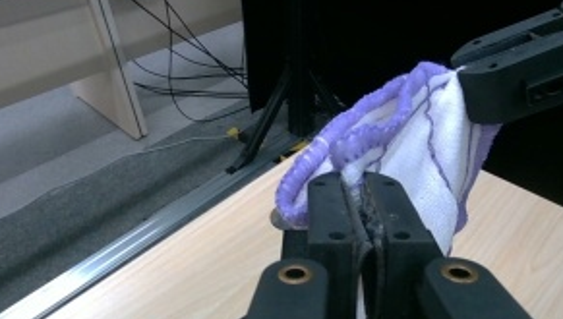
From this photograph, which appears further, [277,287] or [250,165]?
[250,165]

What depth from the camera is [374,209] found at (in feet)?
0.290

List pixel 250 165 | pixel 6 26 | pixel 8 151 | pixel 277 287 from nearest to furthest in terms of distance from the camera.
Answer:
pixel 277 287, pixel 6 26, pixel 250 165, pixel 8 151

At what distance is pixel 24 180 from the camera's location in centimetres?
156.4

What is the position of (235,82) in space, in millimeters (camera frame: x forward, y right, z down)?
(2065, -220, -373)

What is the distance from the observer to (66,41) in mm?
1401

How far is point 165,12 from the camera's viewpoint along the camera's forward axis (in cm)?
154.2

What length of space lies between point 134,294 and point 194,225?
0.107 m

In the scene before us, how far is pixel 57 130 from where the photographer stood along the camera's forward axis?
1.815 m

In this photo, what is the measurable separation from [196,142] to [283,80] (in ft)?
1.470

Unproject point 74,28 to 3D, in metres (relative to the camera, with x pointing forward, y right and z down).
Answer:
(1.392, -0.652, -0.416)

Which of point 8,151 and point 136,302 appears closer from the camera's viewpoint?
point 136,302

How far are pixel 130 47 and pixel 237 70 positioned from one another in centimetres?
54.7

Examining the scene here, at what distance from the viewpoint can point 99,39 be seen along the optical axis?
1463 millimetres

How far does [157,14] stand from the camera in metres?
1.524

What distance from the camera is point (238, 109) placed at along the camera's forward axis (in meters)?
1.873

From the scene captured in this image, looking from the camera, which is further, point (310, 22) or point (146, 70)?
point (146, 70)

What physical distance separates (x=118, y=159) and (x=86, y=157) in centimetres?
13.0

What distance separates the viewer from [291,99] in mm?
1579

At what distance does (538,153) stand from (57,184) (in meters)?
1.547

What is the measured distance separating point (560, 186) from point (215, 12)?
133.7cm

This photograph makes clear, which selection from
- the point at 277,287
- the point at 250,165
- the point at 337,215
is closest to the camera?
the point at 277,287

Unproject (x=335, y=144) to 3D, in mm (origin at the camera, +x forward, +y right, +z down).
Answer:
(142, 19, -5)
